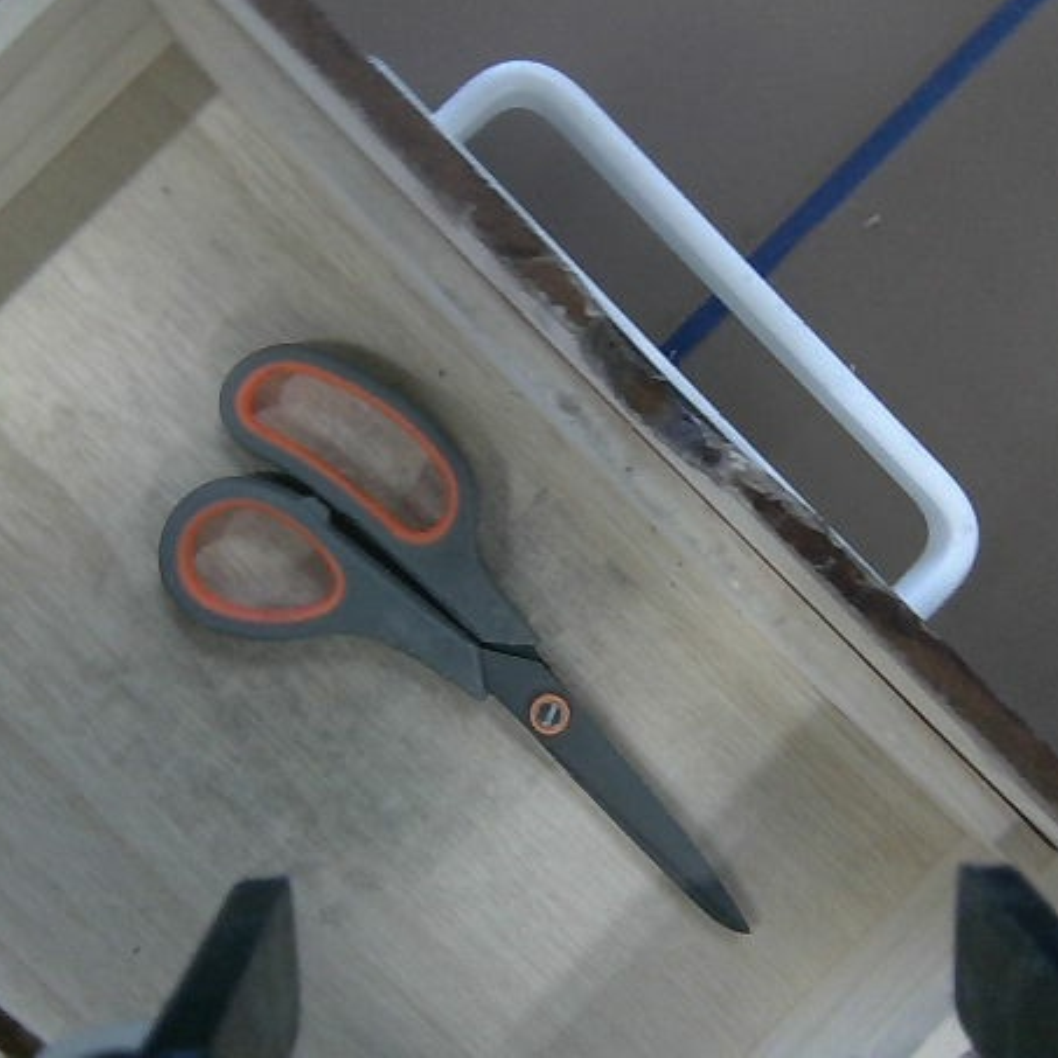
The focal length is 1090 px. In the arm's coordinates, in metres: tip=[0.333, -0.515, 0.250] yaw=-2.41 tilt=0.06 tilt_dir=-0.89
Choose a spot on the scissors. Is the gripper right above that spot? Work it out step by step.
Scissors: at (349, 543)
Where the gripper would land: (586, 701)
Error right in the image ≈ -0.060 m
Error up in the image ≈ 0.044 m
Image right, in the arm's axes = (cos(yaw), sin(yaw)) = (cos(-2.41), sin(-2.41)) = (-0.744, -0.668)
Image up, in the arm's axes = (-sin(yaw), cos(yaw)) = (0.668, -0.744)
Move = error right × image right + error up × image up = -0.060 × (-0.744, -0.668) + 0.044 × (0.668, -0.744) = (0.074, 0.007) m
Target = tip + move = (0.333, -0.515) + (0.074, 0.007) = (0.407, -0.508) m
Length of the move = √(0.074² + 0.007²) = 0.074 m
Lined up (within 0.02 m)? 0.074 ≥ 0.02, so no
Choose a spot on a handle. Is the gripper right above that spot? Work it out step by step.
Handle: at (510, 87)
Where the gripper would land: (586, 701)
Error right in the image ≈ -0.015 m
Error up in the image ≈ 0.148 m
Image right, in the arm's axes = (cos(yaw), sin(yaw)) = (cos(-2.41), sin(-2.41)) = (-0.744, -0.668)
Image up, in the arm's axes = (-sin(yaw), cos(yaw)) = (0.668, -0.744)
Move = error right × image right + error up × image up = -0.015 × (-0.744, -0.668) + 0.148 × (0.668, -0.744) = (0.110, -0.100) m
Target = tip + move = (0.333, -0.515) + (0.110, -0.100) = (0.443, -0.615) m
Length of the move = √(0.110² + (-0.100)²) = 0.149 m
Lined up (within 0.02 m)? 0.149 ≥ 0.02, so no
